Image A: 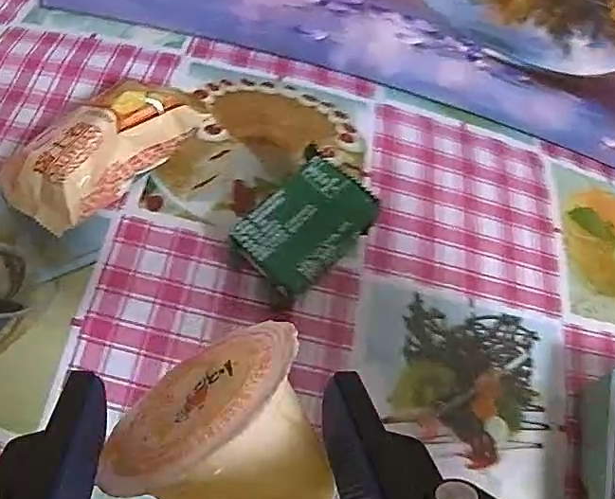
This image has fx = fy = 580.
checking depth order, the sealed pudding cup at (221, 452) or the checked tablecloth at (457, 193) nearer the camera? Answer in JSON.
{"estimate": "sealed pudding cup"}
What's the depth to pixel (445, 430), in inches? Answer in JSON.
{"estimate_in": 10}
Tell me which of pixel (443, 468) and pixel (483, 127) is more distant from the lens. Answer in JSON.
{"estimate": "pixel (483, 127)"}
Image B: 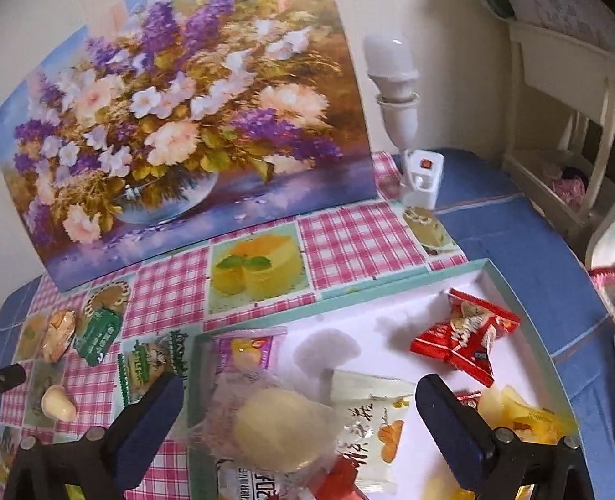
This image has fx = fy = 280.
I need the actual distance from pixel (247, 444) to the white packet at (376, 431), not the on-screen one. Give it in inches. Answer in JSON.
{"estimate_in": 3}
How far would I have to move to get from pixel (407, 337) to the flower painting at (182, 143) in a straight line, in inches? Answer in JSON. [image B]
{"estimate_in": 13}
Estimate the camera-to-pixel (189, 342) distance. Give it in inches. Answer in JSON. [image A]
{"estimate_in": 10}
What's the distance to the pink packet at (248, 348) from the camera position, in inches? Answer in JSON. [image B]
{"estimate_in": 8}
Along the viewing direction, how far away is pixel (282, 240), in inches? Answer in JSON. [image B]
{"estimate_in": 14}
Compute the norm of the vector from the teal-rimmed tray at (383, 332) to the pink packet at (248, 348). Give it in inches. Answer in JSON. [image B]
{"estimate_in": 5}
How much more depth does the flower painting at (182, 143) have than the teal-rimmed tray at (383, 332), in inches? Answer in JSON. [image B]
{"estimate_in": 3}
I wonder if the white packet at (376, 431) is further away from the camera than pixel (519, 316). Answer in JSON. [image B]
{"estimate": false}
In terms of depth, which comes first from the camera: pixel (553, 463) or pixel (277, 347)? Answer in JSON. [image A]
{"estimate": "pixel (277, 347)"}
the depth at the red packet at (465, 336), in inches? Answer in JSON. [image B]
{"estimate_in": 7}
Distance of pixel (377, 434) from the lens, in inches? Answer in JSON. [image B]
{"estimate_in": 6}
